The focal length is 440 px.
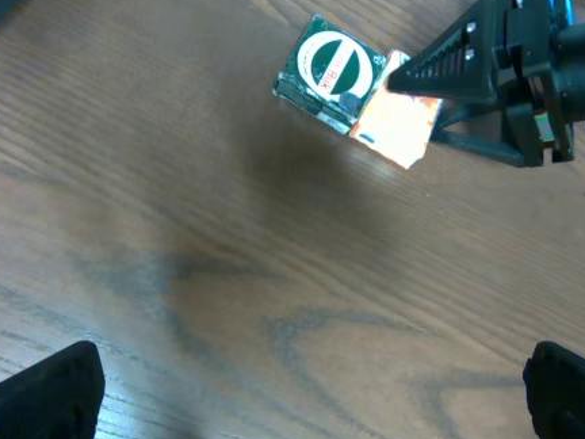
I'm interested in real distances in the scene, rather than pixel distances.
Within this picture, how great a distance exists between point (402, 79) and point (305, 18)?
0.354ft

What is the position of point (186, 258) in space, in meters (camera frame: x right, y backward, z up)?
(-0.065, -0.275, -0.024)

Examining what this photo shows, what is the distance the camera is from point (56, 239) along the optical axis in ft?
0.850

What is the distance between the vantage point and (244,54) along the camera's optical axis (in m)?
0.318

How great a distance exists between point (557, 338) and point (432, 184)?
0.505 feet

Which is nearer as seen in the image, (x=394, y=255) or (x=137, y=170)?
(x=137, y=170)

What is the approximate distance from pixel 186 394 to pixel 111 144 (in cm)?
15.9

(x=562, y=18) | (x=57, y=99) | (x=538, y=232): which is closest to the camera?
(x=562, y=18)

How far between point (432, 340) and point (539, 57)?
192 mm

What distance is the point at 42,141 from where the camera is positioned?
270mm

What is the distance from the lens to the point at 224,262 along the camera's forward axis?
0.281 meters

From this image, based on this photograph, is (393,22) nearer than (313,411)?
No

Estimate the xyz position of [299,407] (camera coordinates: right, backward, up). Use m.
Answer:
(0.005, -0.273, -0.116)

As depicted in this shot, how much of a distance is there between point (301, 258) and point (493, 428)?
181 millimetres

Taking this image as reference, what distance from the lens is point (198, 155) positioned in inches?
11.51

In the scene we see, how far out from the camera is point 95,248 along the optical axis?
26.3 centimetres

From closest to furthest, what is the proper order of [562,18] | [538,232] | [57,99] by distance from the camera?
1. [562,18]
2. [57,99]
3. [538,232]

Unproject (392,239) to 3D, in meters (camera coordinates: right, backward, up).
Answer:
(0.072, -0.315, -0.014)

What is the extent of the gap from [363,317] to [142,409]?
145 mm

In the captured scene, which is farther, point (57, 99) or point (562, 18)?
point (57, 99)

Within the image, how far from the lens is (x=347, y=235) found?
30.7 centimetres

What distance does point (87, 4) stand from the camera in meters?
0.297

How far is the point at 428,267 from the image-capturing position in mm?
318
